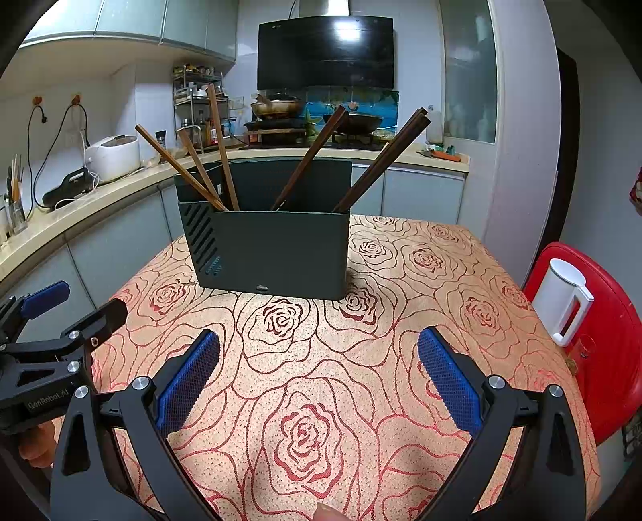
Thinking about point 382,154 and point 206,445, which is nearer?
point 206,445

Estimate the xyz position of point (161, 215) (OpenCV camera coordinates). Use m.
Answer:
(-0.592, -0.180, 0.788)

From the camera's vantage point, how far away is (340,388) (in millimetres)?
200

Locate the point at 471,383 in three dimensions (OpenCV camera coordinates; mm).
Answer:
(54, 42, 67)

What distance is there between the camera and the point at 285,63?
113.7cm

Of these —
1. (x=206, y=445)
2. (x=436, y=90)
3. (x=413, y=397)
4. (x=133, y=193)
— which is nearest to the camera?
(x=206, y=445)

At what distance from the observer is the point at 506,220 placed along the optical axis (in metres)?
0.725

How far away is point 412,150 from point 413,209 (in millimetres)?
425

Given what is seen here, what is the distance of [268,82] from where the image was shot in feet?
4.001

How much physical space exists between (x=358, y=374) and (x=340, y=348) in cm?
3.6

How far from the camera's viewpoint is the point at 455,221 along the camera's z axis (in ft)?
3.422

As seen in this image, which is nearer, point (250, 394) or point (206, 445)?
point (206, 445)

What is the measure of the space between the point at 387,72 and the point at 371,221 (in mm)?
1189

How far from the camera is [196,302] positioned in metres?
0.296

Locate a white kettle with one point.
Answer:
[562, 301]

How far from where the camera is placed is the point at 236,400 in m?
0.184

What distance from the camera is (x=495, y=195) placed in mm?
694

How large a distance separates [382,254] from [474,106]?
0.977 metres

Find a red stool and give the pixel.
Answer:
(602, 341)
